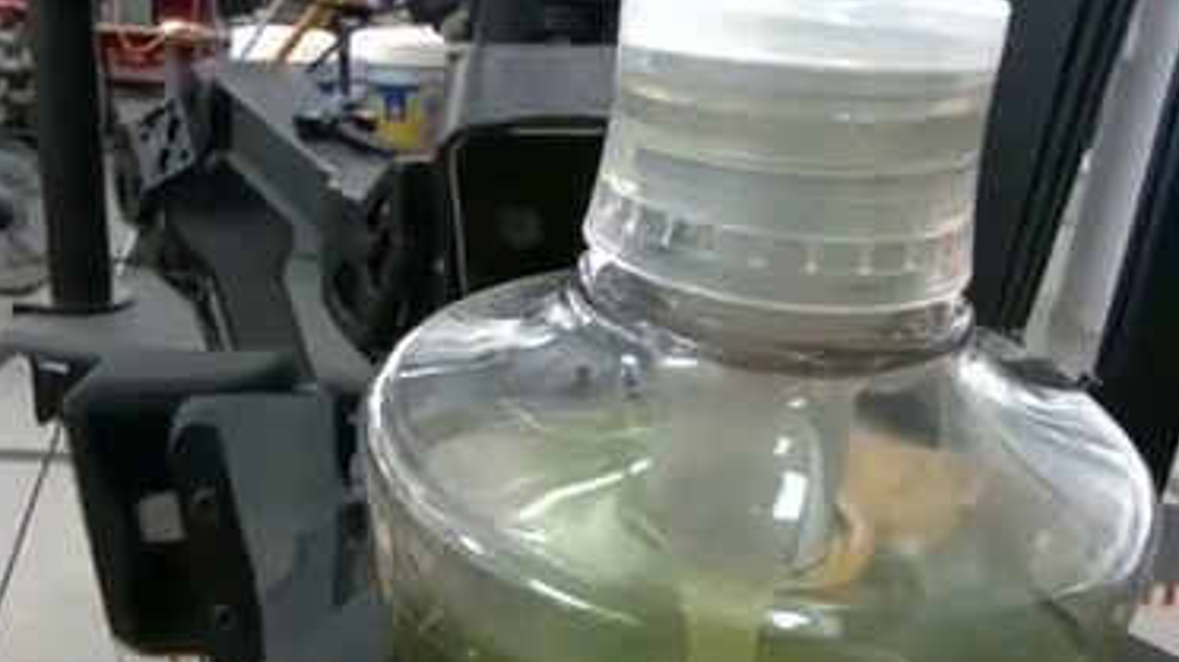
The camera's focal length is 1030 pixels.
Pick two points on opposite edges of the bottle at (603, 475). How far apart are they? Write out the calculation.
True size ≈ 5.4 cm
Opposite edges: (376, 545), (1015, 350)
Size in the image = √((1015 − 376)² + (545 − 350)²) = 668 px
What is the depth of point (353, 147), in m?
0.43
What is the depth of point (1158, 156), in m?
0.43
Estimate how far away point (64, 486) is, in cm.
252.1
